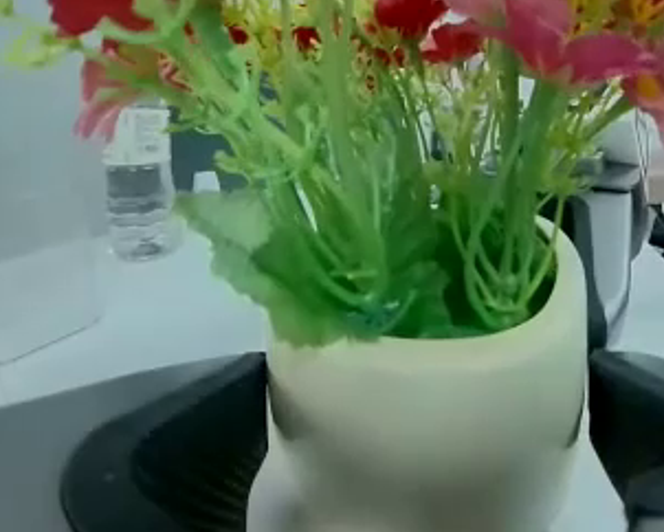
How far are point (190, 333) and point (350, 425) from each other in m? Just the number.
0.177
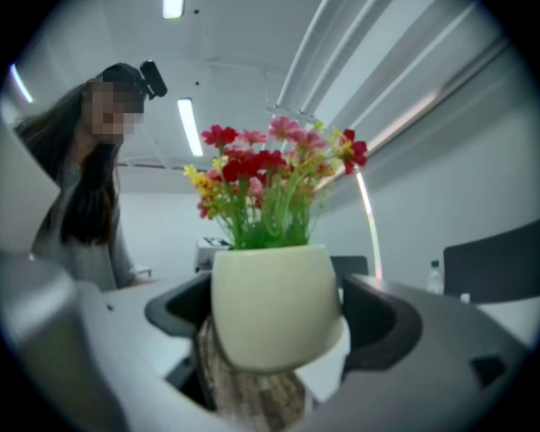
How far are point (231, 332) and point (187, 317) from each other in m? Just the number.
0.031
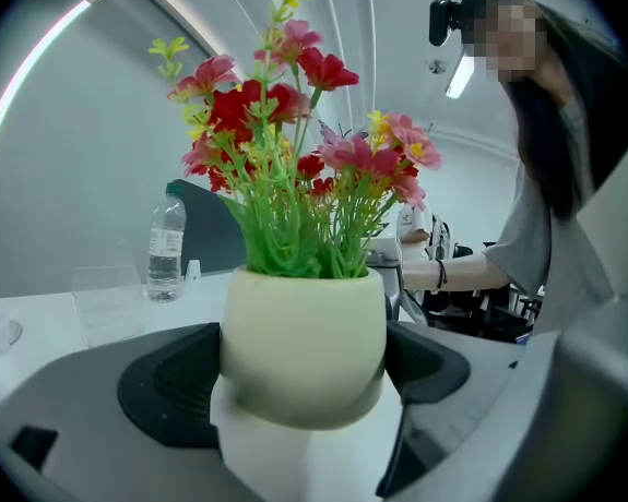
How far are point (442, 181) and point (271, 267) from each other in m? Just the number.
2.835
